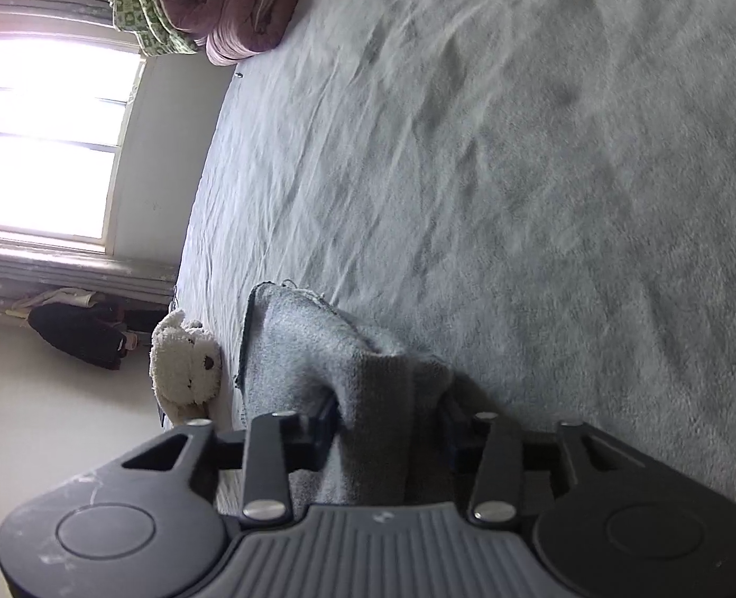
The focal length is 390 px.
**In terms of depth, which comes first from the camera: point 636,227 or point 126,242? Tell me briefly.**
It's point 636,227.

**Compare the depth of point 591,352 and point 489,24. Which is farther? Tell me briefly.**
Point 489,24, by depth.

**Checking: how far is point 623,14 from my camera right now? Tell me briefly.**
10.2 cm or so.

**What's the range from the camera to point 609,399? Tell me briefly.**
About 10.4 cm from the camera.

